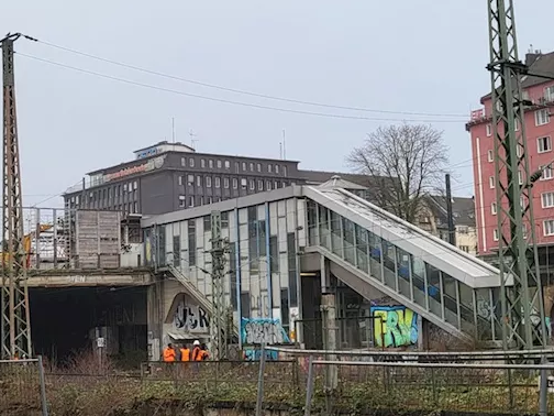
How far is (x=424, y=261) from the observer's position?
1727 inches

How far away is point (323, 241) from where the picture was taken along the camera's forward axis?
172ft

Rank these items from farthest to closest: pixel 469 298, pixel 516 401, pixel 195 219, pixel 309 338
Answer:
pixel 195 219 → pixel 309 338 → pixel 469 298 → pixel 516 401

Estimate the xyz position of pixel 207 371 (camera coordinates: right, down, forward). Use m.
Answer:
(-1.27, 2.96, 17.85)

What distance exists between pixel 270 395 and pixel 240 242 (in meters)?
43.2

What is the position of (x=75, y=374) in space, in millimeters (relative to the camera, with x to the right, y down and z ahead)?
(-3659, 3019, 17815)

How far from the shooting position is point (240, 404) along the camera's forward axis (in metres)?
17.2

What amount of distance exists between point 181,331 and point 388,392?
170ft

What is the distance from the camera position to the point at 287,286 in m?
54.1

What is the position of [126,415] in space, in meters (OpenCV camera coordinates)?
(-2.66, 3.67, 17.42)

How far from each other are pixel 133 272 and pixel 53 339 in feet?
62.5

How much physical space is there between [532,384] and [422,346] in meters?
31.7

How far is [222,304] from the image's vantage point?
56.2m

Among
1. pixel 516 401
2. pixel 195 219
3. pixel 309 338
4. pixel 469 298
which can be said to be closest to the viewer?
pixel 516 401

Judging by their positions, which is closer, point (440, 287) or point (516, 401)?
point (516, 401)

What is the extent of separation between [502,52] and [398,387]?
12745mm

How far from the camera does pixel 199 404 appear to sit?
1768 centimetres

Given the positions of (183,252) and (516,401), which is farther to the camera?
(183,252)

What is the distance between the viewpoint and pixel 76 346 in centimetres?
7522

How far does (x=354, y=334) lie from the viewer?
4891cm

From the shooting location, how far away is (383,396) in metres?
9.09

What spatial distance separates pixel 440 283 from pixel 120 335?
32.1m

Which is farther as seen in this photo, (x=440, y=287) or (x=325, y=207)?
(x=325, y=207)
